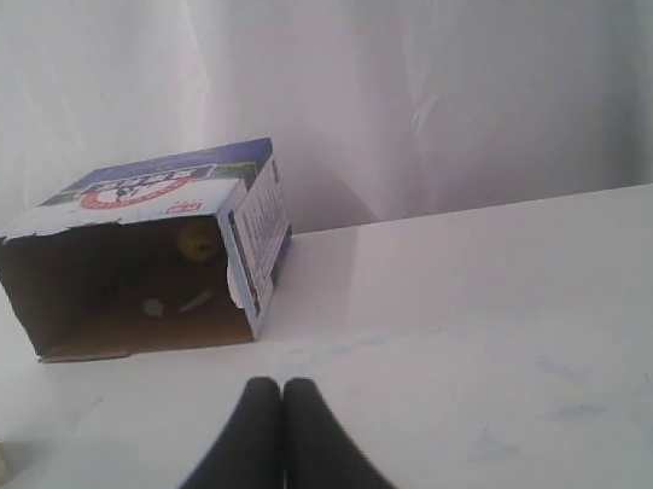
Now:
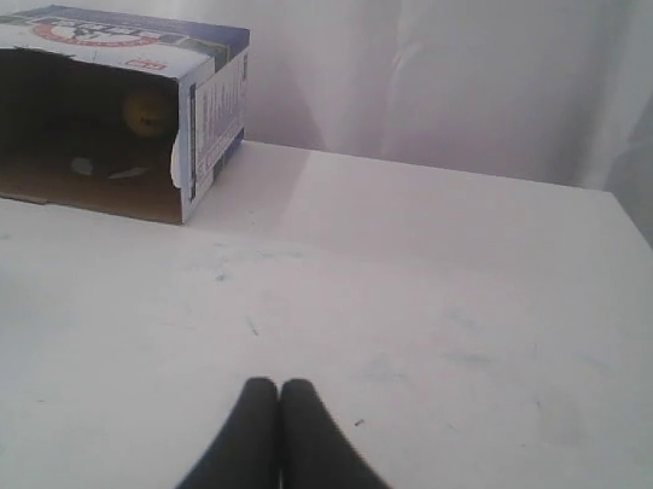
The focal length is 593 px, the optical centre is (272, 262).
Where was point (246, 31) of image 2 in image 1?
[268, 140]
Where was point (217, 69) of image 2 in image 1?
[249, 187]
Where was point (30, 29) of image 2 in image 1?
[79, 203]
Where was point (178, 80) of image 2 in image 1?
[215, 214]
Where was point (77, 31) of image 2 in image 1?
[120, 192]
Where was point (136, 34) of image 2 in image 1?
[171, 177]
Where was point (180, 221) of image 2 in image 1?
[252, 338]
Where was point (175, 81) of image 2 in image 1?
[213, 216]
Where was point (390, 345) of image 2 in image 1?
[492, 417]
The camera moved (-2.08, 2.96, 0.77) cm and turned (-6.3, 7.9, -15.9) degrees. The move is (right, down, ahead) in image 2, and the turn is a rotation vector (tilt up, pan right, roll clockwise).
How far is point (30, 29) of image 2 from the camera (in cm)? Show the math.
In image 1: (79, 203)
Lens distortion: small
Corrected for the turn = (79, 203) rotated by (6.3, -7.9, 15.9) degrees = (15, 65)
Disparity in y = 65 - 29 = 36 px
Pixels from centre = 65 - 262 = -197 px
Depth = (focal length * move down - pixels from centre * move ahead) / disparity = (593 * 2.96 - (-197) * 0.77) / 36 = (1755.28 - (-151.69)) / 36 = 1906.97 / 36 = 53.0 cm
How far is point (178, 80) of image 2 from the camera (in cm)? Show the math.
In image 1: (215, 214)
Lens distortion: small
Corrected for the turn = (215, 214) rotated by (6.3, -7.9, 15.9) degrees = (156, 120)
Disparity in y = 120 - 80 = 40 px
Pixels from centre = 120 - 262 = -142 px
Depth = (focal length * move down - pixels from centre * move ahead) / disparity = (593 * 2.96 - (-142) * 0.77) / 40 = (1755.28 - (-109.34)) / 40 = 1864.62 / 40 = 46.6 cm
